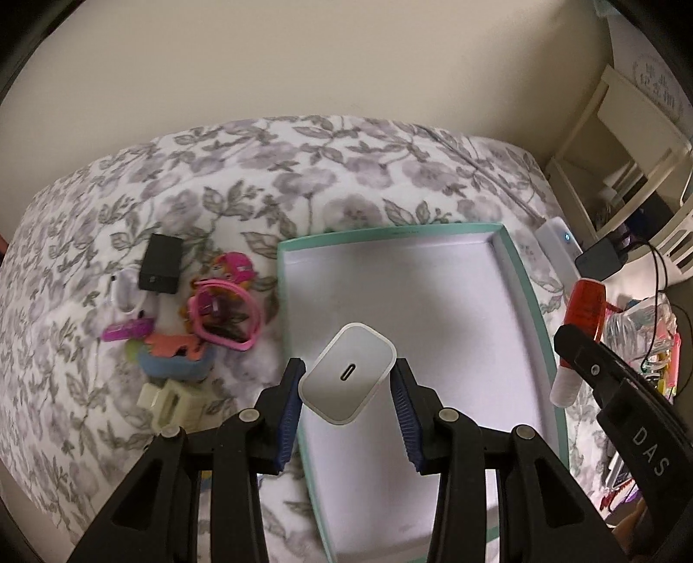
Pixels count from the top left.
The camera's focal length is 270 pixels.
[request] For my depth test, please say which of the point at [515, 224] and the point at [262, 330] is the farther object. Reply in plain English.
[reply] My answer is the point at [515, 224].
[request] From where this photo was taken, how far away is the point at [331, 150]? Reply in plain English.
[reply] Its depth is about 30.7 cm.
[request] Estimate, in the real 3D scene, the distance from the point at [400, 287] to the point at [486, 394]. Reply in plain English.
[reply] roughly 12.6 cm
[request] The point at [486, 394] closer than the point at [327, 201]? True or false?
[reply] true
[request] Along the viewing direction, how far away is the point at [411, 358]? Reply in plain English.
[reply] Estimated at 21.3 cm.
